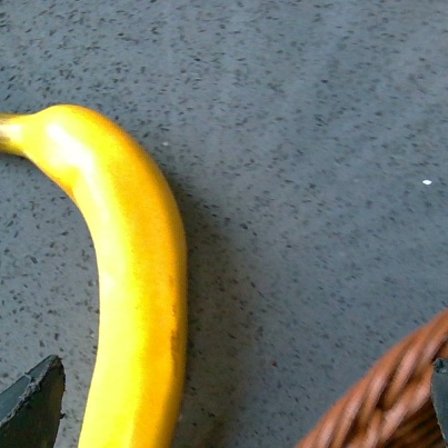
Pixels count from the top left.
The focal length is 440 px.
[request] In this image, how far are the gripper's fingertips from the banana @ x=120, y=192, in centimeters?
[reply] roughly 9.2 centimeters
